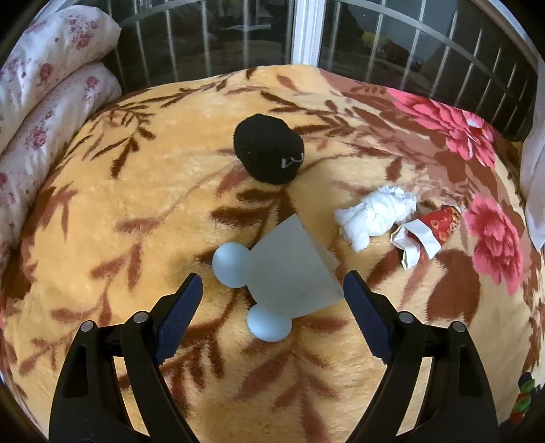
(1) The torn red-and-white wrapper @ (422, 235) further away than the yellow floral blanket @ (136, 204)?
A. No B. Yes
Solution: A. No
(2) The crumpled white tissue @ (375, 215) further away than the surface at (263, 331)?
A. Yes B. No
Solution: A. Yes
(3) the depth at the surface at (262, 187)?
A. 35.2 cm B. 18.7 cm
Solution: B. 18.7 cm
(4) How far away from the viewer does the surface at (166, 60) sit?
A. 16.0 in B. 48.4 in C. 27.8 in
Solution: A. 16.0 in
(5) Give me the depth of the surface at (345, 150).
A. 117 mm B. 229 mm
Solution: B. 229 mm
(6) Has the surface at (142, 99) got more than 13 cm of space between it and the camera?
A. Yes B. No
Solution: A. Yes
